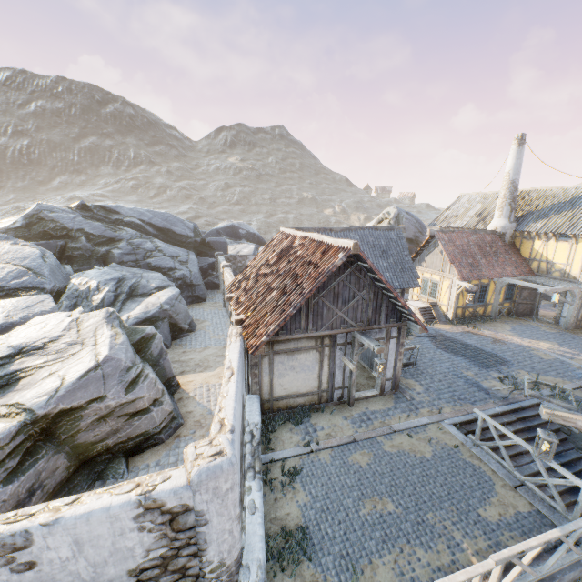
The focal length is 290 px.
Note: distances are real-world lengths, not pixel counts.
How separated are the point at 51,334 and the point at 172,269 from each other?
13.3 meters

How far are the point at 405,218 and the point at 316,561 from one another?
1030 inches

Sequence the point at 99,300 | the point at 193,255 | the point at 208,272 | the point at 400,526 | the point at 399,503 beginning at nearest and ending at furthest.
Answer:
the point at 400,526 < the point at 399,503 < the point at 99,300 < the point at 193,255 < the point at 208,272

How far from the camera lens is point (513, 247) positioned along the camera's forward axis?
20.9 meters

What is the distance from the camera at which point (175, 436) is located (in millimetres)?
9133

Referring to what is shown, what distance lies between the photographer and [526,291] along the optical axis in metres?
19.9

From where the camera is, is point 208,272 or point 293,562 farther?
point 208,272

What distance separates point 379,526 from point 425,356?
9403mm

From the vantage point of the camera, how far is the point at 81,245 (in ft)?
65.8

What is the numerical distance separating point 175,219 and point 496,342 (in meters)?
27.0

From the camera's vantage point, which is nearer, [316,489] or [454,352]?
[316,489]

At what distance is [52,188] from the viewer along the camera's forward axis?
66.3 metres

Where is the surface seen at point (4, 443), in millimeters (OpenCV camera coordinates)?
(-5842, 3102, 5926)

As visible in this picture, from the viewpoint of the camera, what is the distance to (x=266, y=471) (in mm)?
7711

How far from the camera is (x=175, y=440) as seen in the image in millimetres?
8992

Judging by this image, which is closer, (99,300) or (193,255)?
(99,300)

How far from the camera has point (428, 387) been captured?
11.9 m

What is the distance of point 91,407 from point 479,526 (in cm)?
965

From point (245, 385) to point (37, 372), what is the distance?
592 centimetres

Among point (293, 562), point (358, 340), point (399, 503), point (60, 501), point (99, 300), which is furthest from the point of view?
point (99, 300)

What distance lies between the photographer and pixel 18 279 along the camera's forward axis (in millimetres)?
12805

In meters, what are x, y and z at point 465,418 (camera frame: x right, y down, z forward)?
(6.05, 4.44, 10.12)

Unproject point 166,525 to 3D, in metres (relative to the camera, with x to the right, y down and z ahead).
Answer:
(-1.80, 3.39, 4.22)
